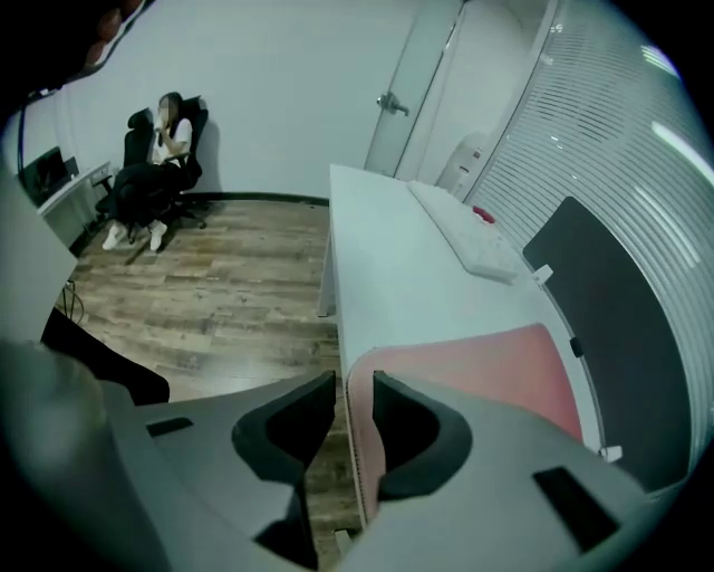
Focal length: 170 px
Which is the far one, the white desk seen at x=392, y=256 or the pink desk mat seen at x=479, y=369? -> The white desk is deeper.
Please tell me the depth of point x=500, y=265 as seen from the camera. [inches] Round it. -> The depth is 9 inches.
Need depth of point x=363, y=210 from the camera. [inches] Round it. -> Approximately 11 inches.
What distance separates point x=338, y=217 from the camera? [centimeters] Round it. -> Maybe 23 centimeters.
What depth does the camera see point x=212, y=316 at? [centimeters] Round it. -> 73 centimeters or so.
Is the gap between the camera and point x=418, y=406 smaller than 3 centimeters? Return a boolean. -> false
